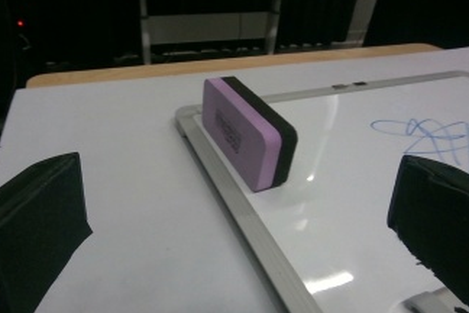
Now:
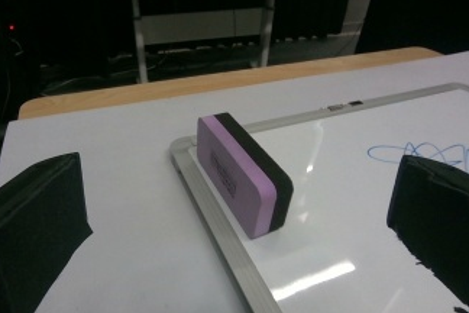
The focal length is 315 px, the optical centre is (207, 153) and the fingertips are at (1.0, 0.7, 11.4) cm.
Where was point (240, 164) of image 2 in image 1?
[245, 116]
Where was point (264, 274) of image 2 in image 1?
[267, 222]
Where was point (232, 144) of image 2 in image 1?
[238, 100]
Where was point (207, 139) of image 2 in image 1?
[213, 99]
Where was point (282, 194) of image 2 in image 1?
[287, 143]
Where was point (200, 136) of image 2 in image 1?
[206, 98]
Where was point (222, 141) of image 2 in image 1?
[228, 97]
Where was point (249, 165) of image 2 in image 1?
[255, 117]
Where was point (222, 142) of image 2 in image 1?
[228, 98]
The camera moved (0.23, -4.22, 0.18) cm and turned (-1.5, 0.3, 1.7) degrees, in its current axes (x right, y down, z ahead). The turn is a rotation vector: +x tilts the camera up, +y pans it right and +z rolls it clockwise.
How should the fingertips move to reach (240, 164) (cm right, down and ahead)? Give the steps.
Same point in image 1: (245, 116)
Lens distortion: small
Without the rotation = (245, 116) rotated by (1.5, -0.3, -1.7) degrees = (242, 107)
Parallax in y = 107 - 164 = -57 px
Pixels from centre = 107 - 153 = -46 px
Depth = (focal length * move down - pixels from centre * move ahead) / parallax = (315 * (-4.22) - (-46) * 0.18) / (-57) = (-1329.3 - (-8.28)) / (-57) = -1321.02 / (-57) = 23.2 cm
Right of the camera = (x - centre x) * depth / focal length = (240 - 207) * 23.2 / 315 = 2.4 cm
Down from the camera = (y - centre y) * depth / focal length = (164 - 153) * 23.2 / 315 = 0.8 cm
Offset = (right, down, depth) - fingertips = (2.4, 0.8, 23.2) - (1.0, 0.7, 11.4) = (1.4, 0.1, 11.8) cm
Between the fingers? no
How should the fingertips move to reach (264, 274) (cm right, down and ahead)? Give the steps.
Same point in image 1: (267, 222)
Lens distortion: small
Without the rotation = (267, 222) rotated by (1.5, -0.3, -1.7) degrees = (267, 212)
Parallax in y = 212 - 274 = -62 px
Pixels from centre = 212 - 153 = 59 px
Depth = (focal length * move down - pixels from centre * move ahead) / parallax = (315 * (-4.22) - 59 * 0.18) / (-62) = (-1329.3 - 10.62) / (-62) = -1339.92 / (-62) = 21.6 cm
Right of the camera = (x - centre x) * depth / focal length = (264 - 207) * 21.6 / 315 = 3.9 cm
Down from the camera = (y - centre y) * depth / focal length = (274 - 153) * 21.6 / 315 = 8.3 cm
Offset = (right, down, depth) - fingertips = (3.9, 8.3, 21.6) - (1.0, 0.7, 11.4) = (2.9, 7.6, 10.2) cm
Between the fingers? no
